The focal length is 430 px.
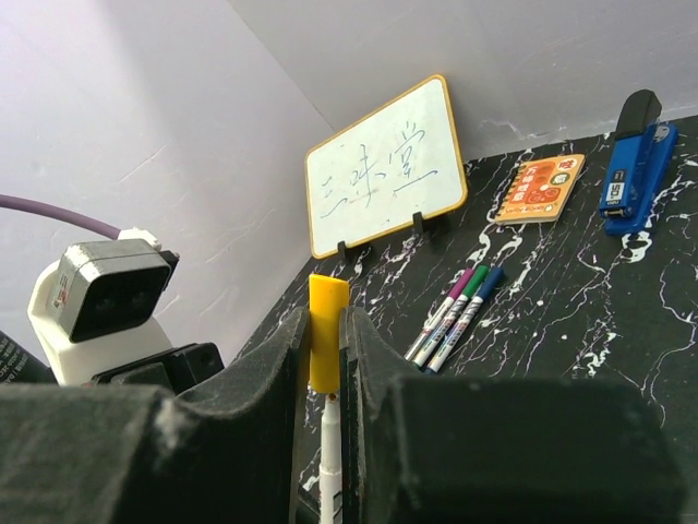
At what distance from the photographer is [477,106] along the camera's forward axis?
0.631 meters

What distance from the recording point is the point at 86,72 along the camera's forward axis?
2.109 feet

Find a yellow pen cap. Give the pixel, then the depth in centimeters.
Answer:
(327,333), 14.6 centimeters

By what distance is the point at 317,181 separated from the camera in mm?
767

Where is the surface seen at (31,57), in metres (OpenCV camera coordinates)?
(-0.454, -0.297, 0.604)

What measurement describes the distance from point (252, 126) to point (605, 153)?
575 mm

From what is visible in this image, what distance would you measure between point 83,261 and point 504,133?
23.54 inches

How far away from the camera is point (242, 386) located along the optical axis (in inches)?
3.03

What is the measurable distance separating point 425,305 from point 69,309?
396mm

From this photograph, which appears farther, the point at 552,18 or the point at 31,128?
the point at 31,128

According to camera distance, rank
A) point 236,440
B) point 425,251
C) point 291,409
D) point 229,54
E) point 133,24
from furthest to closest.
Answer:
1. point 229,54
2. point 133,24
3. point 425,251
4. point 291,409
5. point 236,440

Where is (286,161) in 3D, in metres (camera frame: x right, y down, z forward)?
(-0.123, -0.203, 0.829)

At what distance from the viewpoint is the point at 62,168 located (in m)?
0.632

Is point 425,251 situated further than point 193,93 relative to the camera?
No

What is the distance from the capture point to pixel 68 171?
636mm

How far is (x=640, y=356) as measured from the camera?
0.315 meters

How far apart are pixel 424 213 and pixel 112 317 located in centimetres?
46.6

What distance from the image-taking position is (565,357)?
0.354 metres
